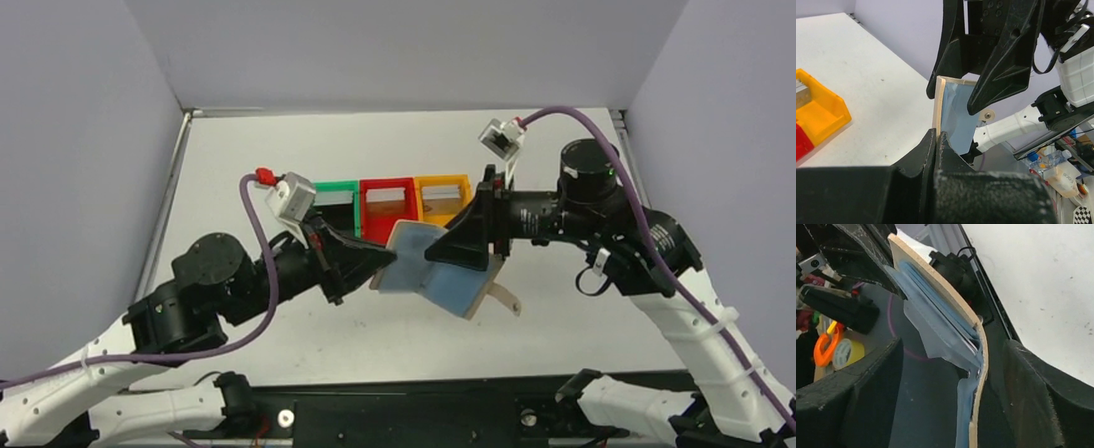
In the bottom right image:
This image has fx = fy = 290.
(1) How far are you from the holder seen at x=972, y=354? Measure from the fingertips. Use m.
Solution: 0.019 m
